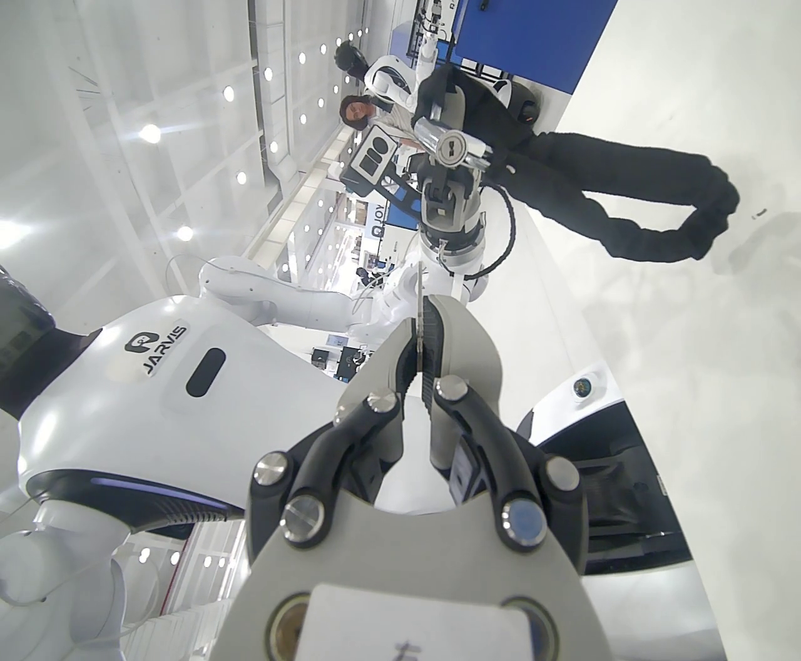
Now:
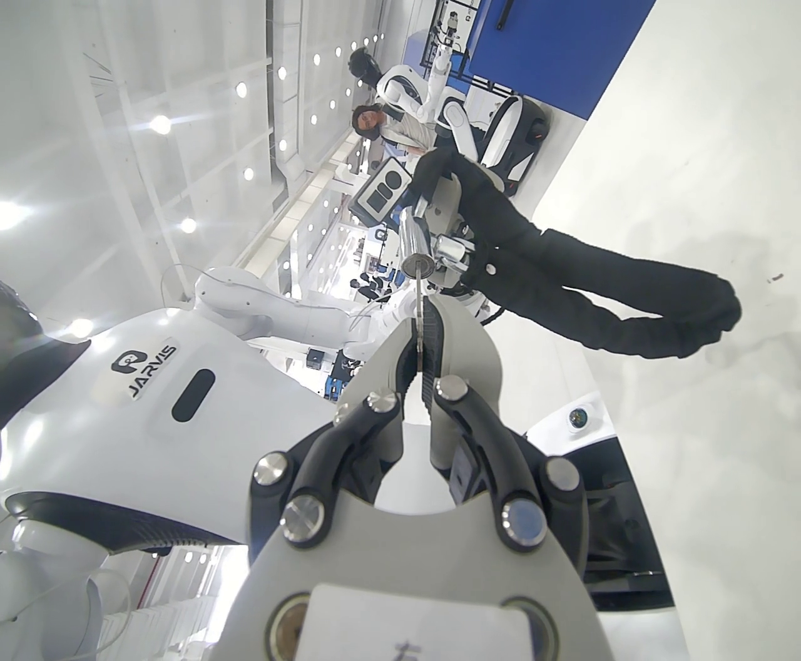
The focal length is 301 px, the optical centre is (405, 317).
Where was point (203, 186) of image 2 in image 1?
[197, 193]
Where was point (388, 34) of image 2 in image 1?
[372, 28]
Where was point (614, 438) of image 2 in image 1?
[621, 402]
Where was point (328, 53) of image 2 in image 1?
[313, 51]
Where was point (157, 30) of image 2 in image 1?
[141, 39]
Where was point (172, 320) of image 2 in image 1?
[179, 306]
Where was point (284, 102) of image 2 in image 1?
[272, 103]
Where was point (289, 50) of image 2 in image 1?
[274, 50]
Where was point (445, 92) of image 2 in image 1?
hidden
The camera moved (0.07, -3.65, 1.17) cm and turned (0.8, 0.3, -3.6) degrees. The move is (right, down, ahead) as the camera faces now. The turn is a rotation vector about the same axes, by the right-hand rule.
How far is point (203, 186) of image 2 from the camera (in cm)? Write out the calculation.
Same point in image 1: (197, 193)
Lens distortion: too large to triangulate
Estimated depth ≈ 377.4 cm
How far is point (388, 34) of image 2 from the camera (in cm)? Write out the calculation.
Same point in image 1: (372, 28)
Lens distortion: too large to triangulate
Estimated depth ≈ 512.3 cm
